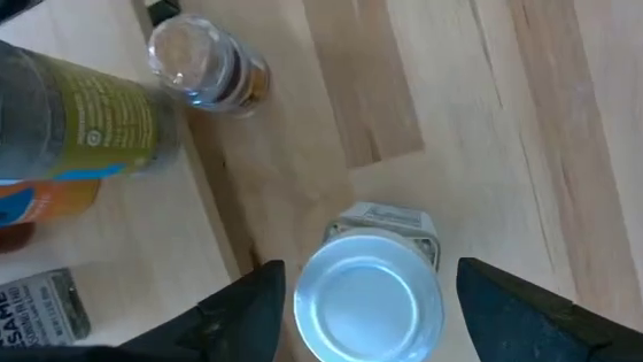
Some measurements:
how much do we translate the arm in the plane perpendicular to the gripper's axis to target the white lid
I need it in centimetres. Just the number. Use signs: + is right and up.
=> [-0.2, -0.7]
